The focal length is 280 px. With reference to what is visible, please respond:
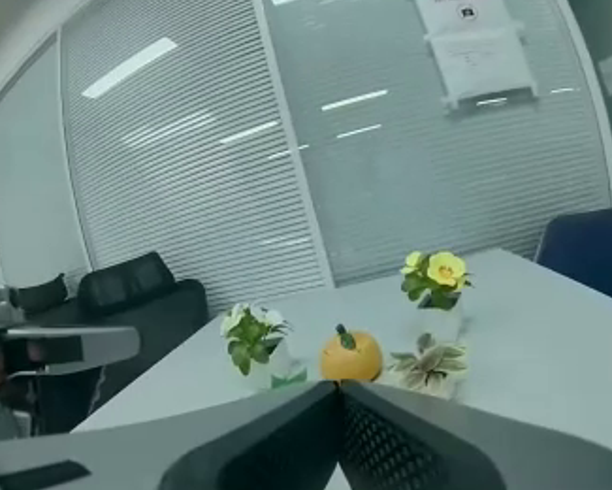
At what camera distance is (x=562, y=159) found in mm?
723

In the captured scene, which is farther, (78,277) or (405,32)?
(78,277)

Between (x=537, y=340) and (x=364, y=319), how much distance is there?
362mm

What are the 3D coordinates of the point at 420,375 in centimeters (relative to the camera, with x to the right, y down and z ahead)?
(12.6, 14.8, 28.7)

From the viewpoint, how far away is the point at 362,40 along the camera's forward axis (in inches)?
32.25

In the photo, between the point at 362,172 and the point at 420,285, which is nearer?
the point at 420,285

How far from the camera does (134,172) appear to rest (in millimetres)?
1076

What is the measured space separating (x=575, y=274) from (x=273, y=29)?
1.26m

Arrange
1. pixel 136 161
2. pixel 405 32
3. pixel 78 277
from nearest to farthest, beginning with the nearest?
pixel 405 32 → pixel 136 161 → pixel 78 277

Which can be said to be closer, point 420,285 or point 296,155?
point 420,285

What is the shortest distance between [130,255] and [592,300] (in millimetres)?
1468

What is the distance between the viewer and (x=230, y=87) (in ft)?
3.07

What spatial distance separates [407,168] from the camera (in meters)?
0.86

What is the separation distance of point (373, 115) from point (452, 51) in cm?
35.0

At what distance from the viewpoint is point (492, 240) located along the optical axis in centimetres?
82.8

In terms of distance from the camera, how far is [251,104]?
0.93 m

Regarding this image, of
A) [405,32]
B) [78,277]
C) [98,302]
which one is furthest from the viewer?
[78,277]

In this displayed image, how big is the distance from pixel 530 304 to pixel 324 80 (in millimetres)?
875

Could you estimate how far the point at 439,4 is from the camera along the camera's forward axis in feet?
2.38

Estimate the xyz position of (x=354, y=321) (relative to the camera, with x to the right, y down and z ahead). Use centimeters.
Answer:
(11.1, 17.6, 63.5)

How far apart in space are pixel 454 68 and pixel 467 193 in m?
0.42

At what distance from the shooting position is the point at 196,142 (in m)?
1.00

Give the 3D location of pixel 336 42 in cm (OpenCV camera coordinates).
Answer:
(8.8, -68.7, 84.0)
